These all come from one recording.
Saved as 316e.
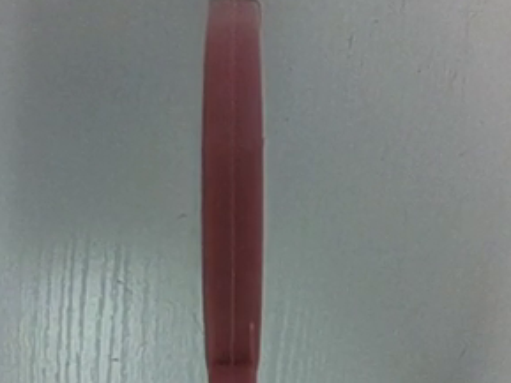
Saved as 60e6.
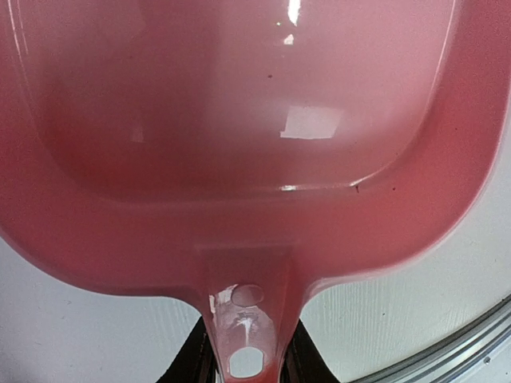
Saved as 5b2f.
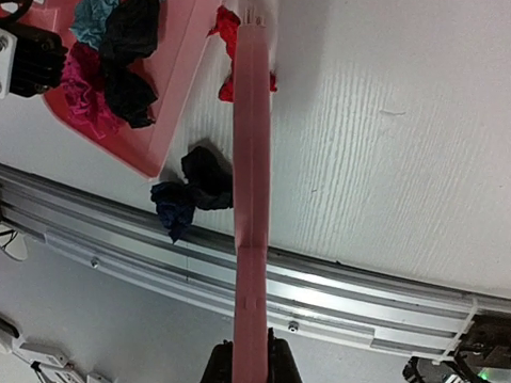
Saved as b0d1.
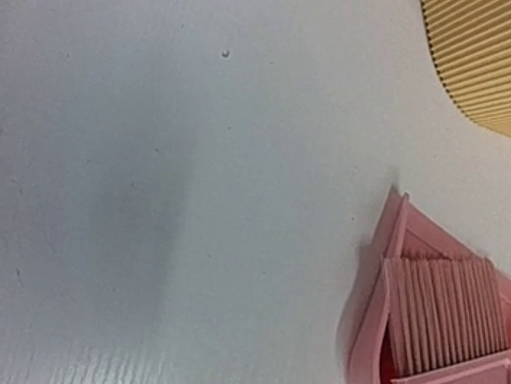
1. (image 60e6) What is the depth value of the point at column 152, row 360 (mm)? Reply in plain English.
Seen from the camera, the point at column 152, row 360 lies at a depth of 167 mm.
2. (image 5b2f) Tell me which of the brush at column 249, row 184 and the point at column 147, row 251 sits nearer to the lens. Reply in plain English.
Measured from the camera, the closer of the brush at column 249, row 184 and the point at column 147, row 251 is the brush at column 249, row 184.
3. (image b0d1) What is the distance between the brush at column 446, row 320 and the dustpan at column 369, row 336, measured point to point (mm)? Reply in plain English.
The distance from the brush at column 446, row 320 to the dustpan at column 369, row 336 is 54 mm.
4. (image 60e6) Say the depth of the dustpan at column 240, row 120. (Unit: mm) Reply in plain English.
Looking through the camera, the dustpan at column 240, row 120 is about 71 mm away.
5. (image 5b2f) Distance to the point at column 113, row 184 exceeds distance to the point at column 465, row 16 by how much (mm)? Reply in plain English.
Compared with the point at column 465, row 16, the point at column 113, row 184 is farther from the lens by 156 mm.
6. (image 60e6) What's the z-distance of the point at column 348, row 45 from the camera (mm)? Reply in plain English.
From the look of it, the point at column 348, row 45 is 67 mm from the camera.
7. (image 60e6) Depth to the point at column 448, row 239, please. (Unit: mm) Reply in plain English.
Looking through the camera, the point at column 448, row 239 is about 196 mm away.
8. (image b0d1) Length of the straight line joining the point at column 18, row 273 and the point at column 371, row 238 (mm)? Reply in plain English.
The distance from the point at column 18, row 273 to the point at column 371, row 238 is 184 mm.
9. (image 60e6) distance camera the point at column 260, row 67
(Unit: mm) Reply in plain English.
From where the picture was taken, the point at column 260, row 67 is about 67 mm away.
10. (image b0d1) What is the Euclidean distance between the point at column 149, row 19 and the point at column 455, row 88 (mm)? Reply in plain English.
The straight-line distance between the point at column 149, row 19 and the point at column 455, row 88 is 200 mm.
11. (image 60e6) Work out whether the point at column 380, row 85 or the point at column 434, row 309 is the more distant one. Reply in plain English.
Given the point at column 380, row 85 and the point at column 434, row 309, the farther one from the lens is the point at column 434, row 309.
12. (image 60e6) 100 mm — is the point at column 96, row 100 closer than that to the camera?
Yes.
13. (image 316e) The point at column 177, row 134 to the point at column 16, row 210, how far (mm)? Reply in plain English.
As the crow flies, the point at column 177, row 134 to the point at column 16, row 210 is 69 mm.
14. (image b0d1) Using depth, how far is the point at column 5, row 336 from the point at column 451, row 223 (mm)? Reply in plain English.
Going straight from the point at column 5, row 336 to the point at column 451, row 223 covers 263 mm.
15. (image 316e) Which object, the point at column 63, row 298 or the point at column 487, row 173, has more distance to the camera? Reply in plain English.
Between the point at column 63, row 298 and the point at column 487, row 173, the greater distance from the camera belongs to the point at column 487, row 173.
